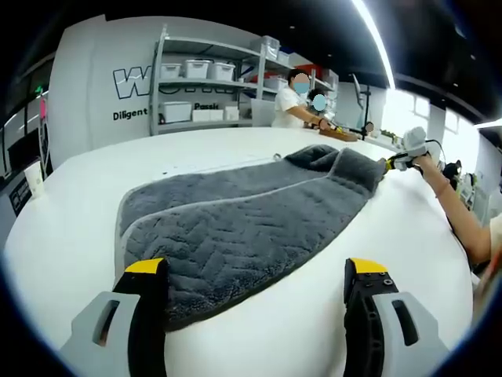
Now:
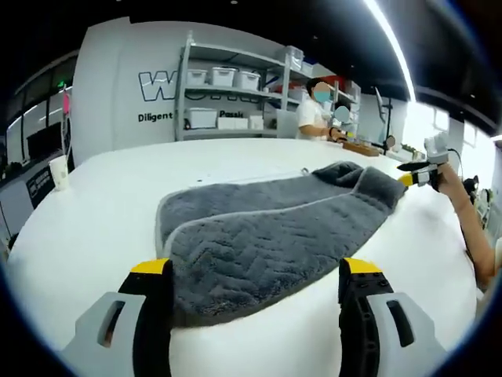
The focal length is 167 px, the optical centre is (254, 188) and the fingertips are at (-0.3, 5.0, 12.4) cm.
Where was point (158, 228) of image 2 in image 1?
[118, 225]
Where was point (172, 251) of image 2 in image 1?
[127, 249]
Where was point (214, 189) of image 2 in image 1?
[177, 180]
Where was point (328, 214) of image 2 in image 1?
[300, 200]
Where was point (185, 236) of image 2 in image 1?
[141, 231]
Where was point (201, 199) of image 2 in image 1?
[163, 191]
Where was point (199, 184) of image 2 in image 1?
[164, 176]
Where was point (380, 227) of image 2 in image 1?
[359, 211]
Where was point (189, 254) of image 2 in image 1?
[144, 252]
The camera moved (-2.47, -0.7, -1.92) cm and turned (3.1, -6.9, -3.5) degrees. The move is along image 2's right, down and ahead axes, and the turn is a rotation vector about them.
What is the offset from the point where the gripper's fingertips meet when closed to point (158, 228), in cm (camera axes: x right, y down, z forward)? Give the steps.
Same point in image 1: (118, 225)
Lens distortion: too large to triangulate
Depth by eye ≈ 18.1 cm
Right of the camera ≈ -12.0 cm
Down from the camera ≈ 5.0 cm
From the fingertips = (right, down, depth) − fingertips = (-12.0, 5.0, 18.1) − (-0.3, 5.0, 12.4) = (-11.7, 0.0, 5.7) cm
Between the fingers? no
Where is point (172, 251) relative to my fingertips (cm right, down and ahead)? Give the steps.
Same point in image 1: (127, 249)
Lens distortion: too large to triangulate
Depth by eye ≈ 14.2 cm
Right of the camera ≈ -8.0 cm
Down from the camera ≈ 6.3 cm
From the fingertips = (right, down, depth) − fingertips = (-8.0, 6.3, 14.2) − (-0.3, 5.0, 12.4) = (-7.7, 1.3, 1.8) cm
Between the fingers? no
